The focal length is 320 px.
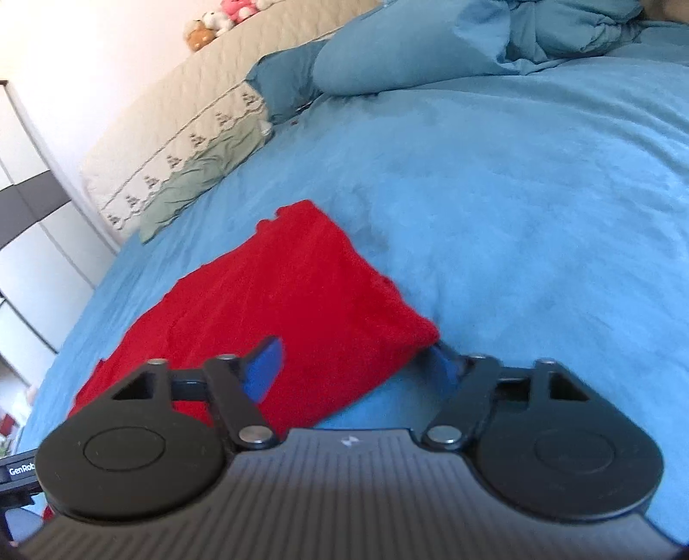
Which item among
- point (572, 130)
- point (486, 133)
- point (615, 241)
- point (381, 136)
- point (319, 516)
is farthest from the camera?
point (381, 136)

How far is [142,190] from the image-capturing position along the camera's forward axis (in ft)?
4.176

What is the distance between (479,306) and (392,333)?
3.9 cm

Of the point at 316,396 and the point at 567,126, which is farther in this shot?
the point at 567,126

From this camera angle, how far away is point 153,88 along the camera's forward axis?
1114 mm

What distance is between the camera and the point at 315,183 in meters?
0.359

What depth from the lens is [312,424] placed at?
0.124m

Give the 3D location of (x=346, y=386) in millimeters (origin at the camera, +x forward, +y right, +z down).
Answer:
(125, -1, 46)

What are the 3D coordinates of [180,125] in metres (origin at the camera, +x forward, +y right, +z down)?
(1.194, -0.760, -0.671)

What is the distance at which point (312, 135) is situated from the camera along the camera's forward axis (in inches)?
23.64

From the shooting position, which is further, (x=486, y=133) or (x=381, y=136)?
(x=381, y=136)

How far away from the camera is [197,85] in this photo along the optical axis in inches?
44.93

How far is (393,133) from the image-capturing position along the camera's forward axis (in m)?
0.332

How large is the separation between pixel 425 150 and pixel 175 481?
0.913 ft

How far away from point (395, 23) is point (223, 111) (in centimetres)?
108.8

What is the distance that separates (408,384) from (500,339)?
0.130 feet

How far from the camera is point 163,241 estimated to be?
0.794 metres

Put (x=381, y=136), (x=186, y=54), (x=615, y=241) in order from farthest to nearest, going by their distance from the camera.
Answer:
(x=186, y=54) → (x=381, y=136) → (x=615, y=241)

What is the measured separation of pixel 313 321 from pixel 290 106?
3.887ft

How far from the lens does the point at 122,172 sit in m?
1.220

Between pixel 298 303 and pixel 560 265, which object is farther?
pixel 298 303

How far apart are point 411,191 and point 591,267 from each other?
0.142 m

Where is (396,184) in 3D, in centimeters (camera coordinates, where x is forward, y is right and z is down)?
(24.5, 3.8, -7.0)
